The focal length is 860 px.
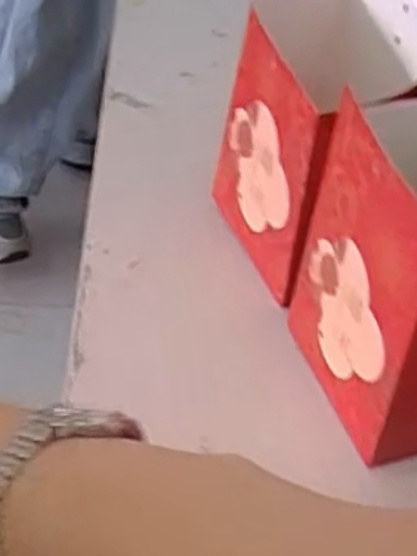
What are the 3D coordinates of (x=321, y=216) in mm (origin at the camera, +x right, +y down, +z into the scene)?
(52, -28, 399)

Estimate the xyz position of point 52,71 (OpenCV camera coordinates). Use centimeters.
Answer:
(-23.2, -30.6, 135.4)

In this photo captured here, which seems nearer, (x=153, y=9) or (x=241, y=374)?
(x=241, y=374)

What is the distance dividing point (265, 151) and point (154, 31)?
0.284 metres

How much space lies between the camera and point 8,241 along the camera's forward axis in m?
1.425

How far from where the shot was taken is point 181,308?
0.488 metres

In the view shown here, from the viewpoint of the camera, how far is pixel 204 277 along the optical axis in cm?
49.4

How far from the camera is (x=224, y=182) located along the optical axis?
0.511 m

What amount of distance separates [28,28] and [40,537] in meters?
1.181

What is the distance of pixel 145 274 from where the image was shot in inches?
19.44

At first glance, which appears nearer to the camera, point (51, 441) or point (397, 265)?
point (51, 441)

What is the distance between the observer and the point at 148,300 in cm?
48.6

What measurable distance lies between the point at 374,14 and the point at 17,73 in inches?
39.47

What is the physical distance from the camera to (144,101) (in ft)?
2.067

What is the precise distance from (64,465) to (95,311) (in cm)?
24.4

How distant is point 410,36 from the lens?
17.88 inches

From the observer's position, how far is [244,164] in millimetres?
475

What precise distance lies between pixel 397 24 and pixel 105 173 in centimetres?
20.3

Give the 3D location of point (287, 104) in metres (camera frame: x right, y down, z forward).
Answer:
(0.038, -0.081, 0.416)

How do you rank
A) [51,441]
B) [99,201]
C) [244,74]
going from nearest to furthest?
[51,441] → [244,74] → [99,201]

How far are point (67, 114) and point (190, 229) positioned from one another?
3.018 ft

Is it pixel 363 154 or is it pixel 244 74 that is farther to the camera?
pixel 244 74

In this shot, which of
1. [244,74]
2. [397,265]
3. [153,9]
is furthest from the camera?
[153,9]
